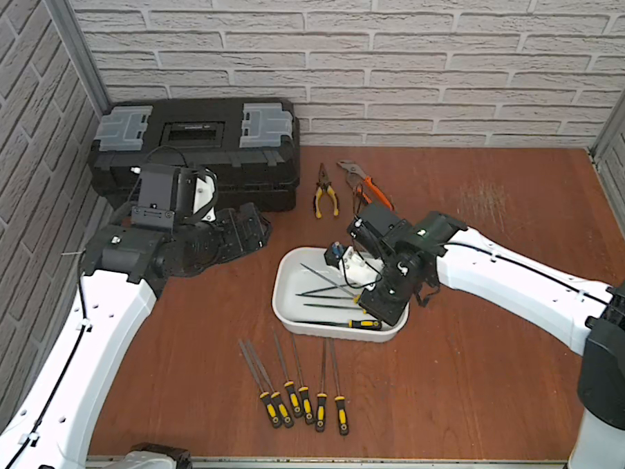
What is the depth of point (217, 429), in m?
0.83
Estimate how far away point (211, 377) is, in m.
0.88
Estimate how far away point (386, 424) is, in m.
0.83
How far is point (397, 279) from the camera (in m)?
0.68
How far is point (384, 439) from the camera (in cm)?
82.0
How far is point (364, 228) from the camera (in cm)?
68.8
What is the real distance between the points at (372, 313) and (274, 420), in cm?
25.8
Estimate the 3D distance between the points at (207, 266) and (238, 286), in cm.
35.2
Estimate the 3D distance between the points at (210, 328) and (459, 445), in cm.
47.9
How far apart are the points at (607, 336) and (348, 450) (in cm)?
50.2
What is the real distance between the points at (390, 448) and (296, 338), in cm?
24.6
